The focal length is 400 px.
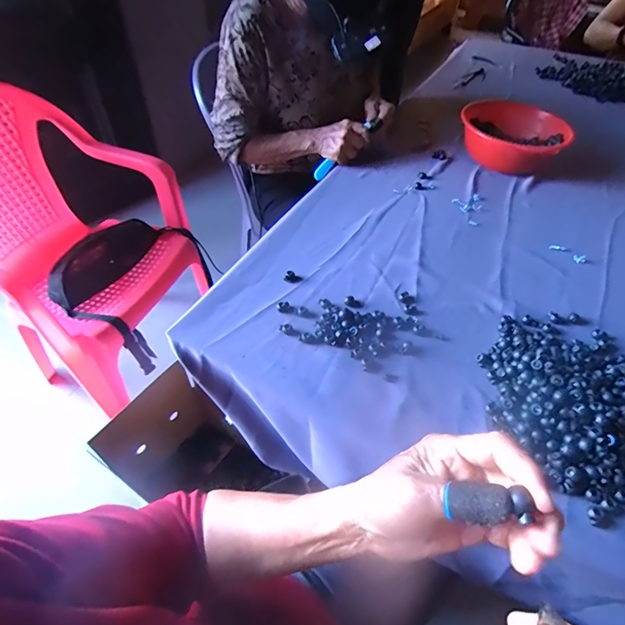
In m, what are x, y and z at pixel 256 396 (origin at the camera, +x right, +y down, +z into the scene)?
(-0.074, 0.111, 0.527)

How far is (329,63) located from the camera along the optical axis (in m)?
0.845

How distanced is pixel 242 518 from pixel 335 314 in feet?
1.049

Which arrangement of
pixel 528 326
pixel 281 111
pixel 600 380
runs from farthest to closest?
pixel 281 111, pixel 528 326, pixel 600 380

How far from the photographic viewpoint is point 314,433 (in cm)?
50.1

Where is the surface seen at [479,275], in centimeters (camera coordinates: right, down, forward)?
(28.3, -6.3, 66.8)

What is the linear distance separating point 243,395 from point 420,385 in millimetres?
243

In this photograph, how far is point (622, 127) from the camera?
1.097 meters

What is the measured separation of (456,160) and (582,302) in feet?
1.527

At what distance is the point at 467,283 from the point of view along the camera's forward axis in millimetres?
655

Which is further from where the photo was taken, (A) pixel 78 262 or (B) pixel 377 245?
(A) pixel 78 262

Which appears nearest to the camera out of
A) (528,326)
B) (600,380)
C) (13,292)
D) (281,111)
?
(600,380)

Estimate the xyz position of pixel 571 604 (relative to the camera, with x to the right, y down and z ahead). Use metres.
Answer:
(0.313, 0.352, 0.473)

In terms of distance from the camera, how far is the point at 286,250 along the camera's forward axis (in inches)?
27.50

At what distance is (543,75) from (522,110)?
0.688 m

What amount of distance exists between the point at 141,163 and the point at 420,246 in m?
0.630

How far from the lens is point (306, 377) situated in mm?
521

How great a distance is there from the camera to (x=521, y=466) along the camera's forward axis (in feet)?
0.713

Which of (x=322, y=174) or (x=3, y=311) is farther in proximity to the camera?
(x=3, y=311)

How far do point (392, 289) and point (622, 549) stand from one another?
41.1 cm

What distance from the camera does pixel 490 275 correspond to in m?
0.667

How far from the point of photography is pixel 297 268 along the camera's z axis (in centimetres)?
65.5
